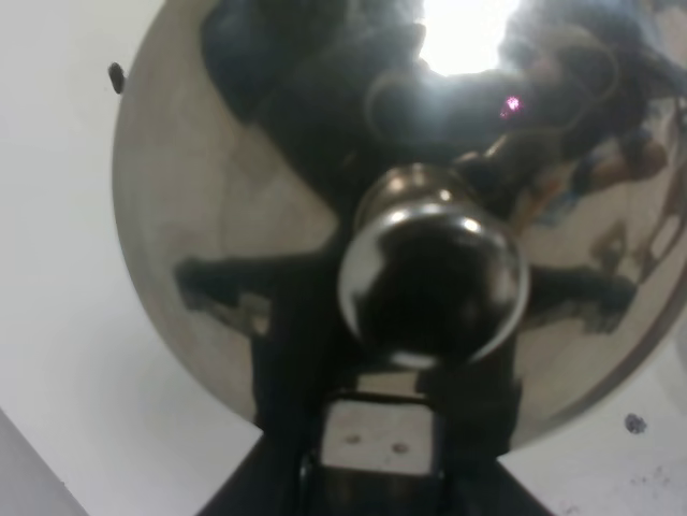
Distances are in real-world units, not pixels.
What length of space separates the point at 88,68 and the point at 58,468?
246 millimetres

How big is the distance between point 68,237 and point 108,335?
0.055 metres

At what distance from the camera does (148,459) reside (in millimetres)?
358

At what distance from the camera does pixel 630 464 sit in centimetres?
25.9

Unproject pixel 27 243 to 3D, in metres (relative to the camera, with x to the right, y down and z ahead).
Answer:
(-0.158, -0.005, 0.333)

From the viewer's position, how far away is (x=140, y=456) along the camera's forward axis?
360 millimetres

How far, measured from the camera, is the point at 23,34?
285 mm

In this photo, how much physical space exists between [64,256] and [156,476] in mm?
130

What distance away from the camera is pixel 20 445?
40.4 centimetres

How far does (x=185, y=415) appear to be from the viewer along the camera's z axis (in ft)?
1.101

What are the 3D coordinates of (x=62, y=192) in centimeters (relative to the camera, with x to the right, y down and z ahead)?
(-13.2, -2.9, 31.1)

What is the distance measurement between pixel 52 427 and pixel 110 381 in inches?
2.56

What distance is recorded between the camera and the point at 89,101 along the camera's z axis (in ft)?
0.946

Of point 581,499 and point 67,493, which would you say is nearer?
point 581,499

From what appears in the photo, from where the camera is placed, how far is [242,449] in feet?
1.085

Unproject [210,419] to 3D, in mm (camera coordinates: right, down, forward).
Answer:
(-66, 83, 331)

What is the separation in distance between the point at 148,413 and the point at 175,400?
0.071 ft

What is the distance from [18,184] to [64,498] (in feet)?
0.670

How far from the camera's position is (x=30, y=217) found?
32.5 centimetres
